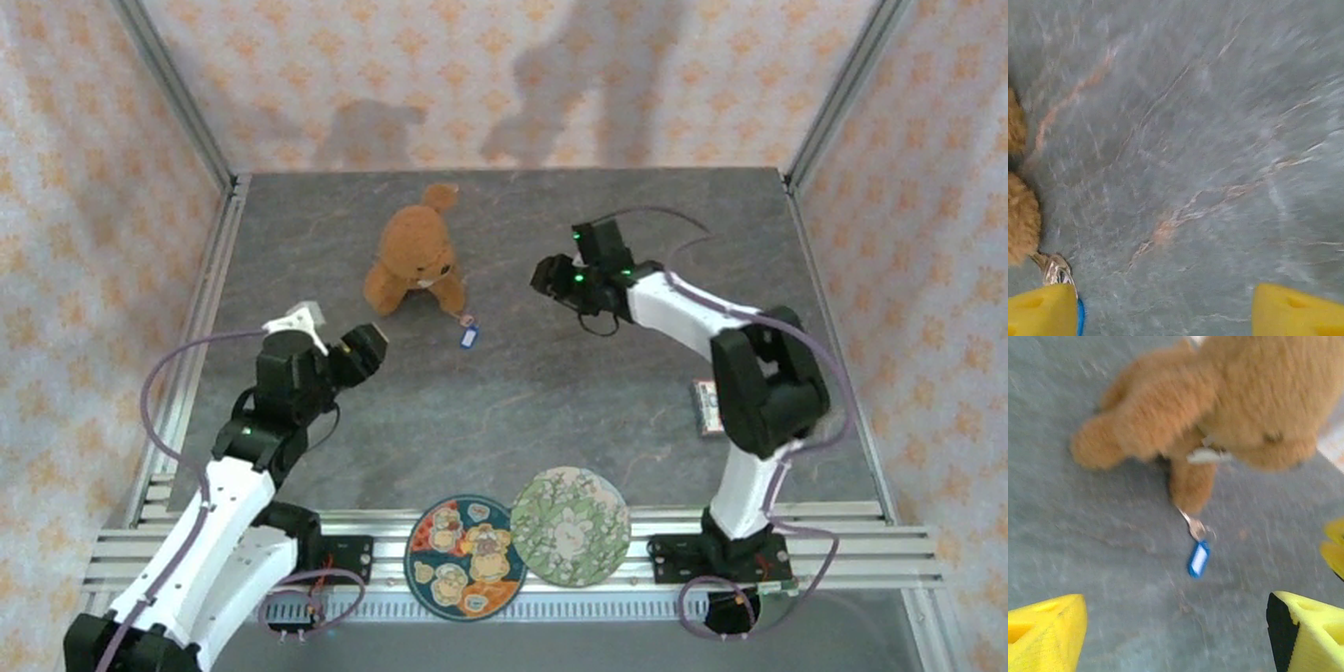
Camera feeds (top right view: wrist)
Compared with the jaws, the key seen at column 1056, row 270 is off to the left.
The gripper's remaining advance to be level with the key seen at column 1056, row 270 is 115 millimetres.
